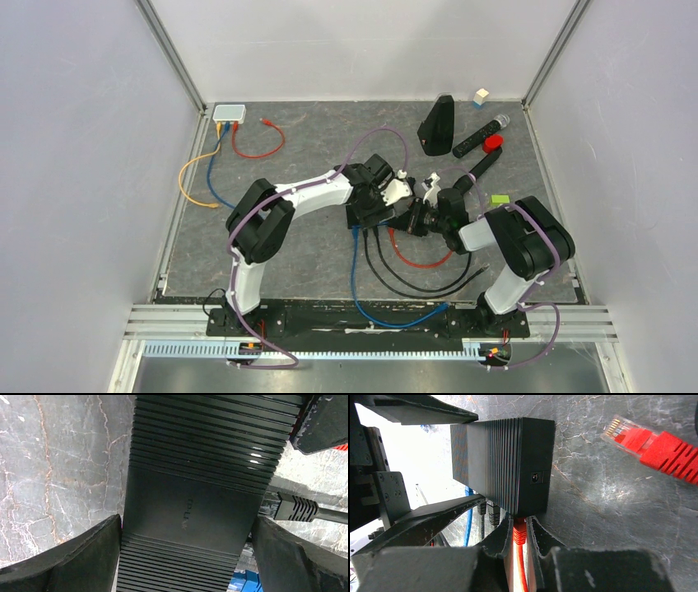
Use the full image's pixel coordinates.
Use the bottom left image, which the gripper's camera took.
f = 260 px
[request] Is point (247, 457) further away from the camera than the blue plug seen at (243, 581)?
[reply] No
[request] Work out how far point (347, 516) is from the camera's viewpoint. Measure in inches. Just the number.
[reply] 5.3
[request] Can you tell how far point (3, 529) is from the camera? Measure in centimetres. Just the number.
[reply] 18.9
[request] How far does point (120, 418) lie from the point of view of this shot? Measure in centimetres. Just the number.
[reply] 13.6
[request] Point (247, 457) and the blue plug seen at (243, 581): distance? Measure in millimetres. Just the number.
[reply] 85
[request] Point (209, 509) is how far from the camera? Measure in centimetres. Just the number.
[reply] 12.6
